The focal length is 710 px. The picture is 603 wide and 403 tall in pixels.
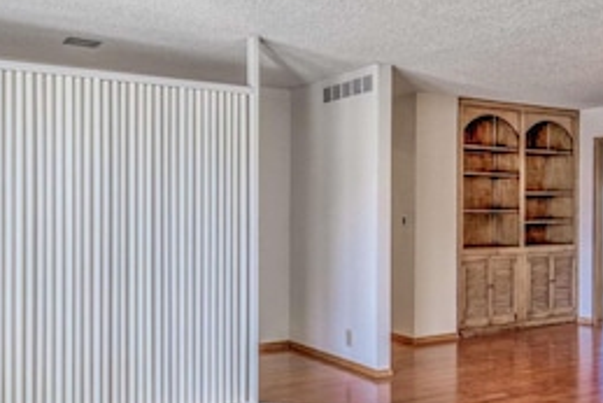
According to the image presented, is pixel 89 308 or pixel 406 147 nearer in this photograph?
pixel 89 308

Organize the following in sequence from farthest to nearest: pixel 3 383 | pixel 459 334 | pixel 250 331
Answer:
pixel 459 334
pixel 250 331
pixel 3 383

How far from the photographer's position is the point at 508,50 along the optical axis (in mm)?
5033

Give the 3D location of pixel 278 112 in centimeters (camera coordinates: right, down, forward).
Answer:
(-21, -85, 675)

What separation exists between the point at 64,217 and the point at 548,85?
444cm

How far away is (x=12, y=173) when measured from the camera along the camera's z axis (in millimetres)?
4111

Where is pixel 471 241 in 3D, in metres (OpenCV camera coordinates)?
(1.88, 0.43, 7.65)

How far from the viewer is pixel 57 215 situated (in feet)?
13.9

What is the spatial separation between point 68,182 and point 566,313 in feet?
19.4

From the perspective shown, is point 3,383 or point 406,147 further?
point 406,147

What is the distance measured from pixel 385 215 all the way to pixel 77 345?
2483 mm

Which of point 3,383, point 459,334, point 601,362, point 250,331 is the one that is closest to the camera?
point 3,383

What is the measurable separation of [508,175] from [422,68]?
8.30 ft

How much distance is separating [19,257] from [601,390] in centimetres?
406

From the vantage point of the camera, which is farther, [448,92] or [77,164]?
[448,92]

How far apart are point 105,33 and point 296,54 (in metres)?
1.39

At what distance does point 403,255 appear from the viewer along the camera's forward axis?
6945 mm

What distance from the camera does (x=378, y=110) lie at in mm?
5535

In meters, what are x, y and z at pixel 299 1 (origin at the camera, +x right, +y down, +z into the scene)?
(0.00, -1.12, 3.92)

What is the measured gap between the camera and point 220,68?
19.3 feet

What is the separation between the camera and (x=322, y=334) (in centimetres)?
633

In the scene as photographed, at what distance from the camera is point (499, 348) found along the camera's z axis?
6615 mm

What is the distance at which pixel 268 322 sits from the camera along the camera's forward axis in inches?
265
